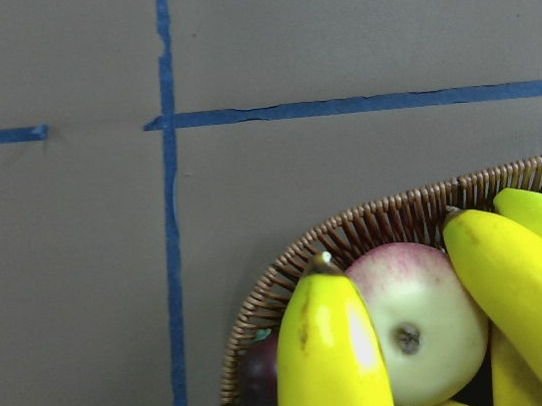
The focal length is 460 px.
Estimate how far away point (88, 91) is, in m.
0.32
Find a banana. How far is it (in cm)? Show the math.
Location: (332, 380)
Edges: (278, 352), (380, 346)
Size in pixels = √((380 − 278)² + (352 − 346)²) = 102 px
Real size ≈ 3.1 cm
Depth = focal length × real size ÷ size in pixels = 460 × 3.1 ÷ 102 = 14.0 cm
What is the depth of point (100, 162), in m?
0.32
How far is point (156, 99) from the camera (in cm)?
31.4
